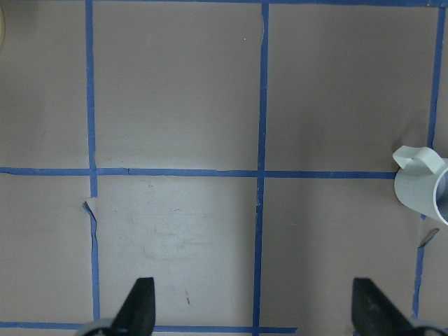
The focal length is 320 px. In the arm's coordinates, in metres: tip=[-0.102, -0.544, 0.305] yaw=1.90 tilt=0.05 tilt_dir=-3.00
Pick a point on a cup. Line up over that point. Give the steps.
Cup: pixel (423, 189)
Where the gripper would land: (234, 196)
Gap right in the image ~ 0.226 m
Gap up in the image ~ 0.014 m
Image right, in the arm's axes = (cos(yaw), sin(yaw)) = (cos(1.90), sin(1.90)) = (-0.323, 0.946)
Image up, in the arm's axes = (-sin(yaw), cos(yaw)) = (-0.946, -0.323)
Move = gap right * image right + gap up * image up = 0.226 * (-0.323, 0.946) + 0.014 * (-0.946, -0.323) = (-0.086, 0.209) m
Target = tip + move = (-0.102, -0.544) + (-0.086, 0.209) = (-0.188, -0.335) m
Length of the move = sqrt((-0.086)**2 + 0.209**2) = 0.226 m
Lined up before moving (within 0.02 m)? 0.226 >= 0.02, so no
